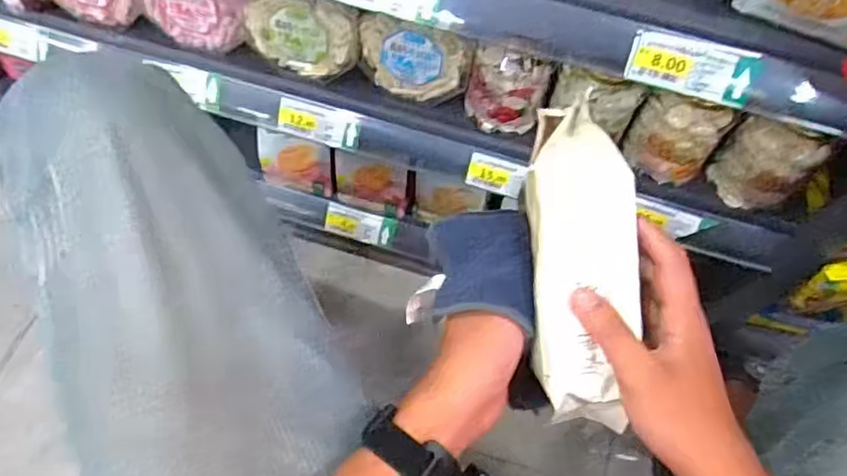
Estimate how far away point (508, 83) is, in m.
0.627
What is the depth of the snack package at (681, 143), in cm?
63.1
